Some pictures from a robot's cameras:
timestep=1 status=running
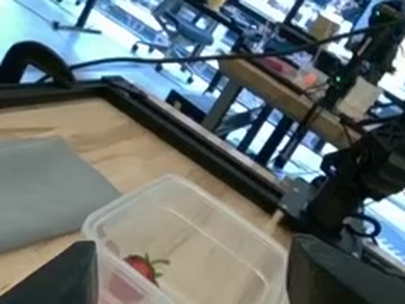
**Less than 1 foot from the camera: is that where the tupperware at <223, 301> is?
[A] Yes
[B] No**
B

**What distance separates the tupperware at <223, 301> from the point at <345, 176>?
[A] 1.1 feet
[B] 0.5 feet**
A

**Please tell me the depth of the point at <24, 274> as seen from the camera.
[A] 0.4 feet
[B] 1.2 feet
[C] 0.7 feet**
B

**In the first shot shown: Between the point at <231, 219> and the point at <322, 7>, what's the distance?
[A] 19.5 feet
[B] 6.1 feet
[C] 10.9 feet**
C

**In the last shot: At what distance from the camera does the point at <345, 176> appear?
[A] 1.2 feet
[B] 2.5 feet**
B

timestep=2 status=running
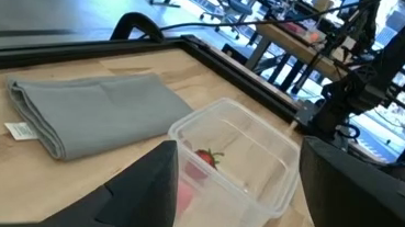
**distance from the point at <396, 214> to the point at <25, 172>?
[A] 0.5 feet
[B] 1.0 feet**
B

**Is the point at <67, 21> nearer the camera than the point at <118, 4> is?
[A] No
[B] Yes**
B

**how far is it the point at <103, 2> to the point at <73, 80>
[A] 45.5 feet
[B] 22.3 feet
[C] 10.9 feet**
C

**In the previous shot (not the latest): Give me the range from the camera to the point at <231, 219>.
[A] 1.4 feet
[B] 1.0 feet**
A

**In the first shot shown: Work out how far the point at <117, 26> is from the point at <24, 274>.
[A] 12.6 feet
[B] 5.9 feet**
A

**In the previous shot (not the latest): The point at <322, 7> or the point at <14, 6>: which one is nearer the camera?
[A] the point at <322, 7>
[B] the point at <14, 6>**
A

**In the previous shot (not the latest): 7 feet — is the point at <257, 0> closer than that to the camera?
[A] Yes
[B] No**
B

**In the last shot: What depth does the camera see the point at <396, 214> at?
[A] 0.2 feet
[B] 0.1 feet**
A

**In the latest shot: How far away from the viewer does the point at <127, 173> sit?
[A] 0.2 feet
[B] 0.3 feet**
B

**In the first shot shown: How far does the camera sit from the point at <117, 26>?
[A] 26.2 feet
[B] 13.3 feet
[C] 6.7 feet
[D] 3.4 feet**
B

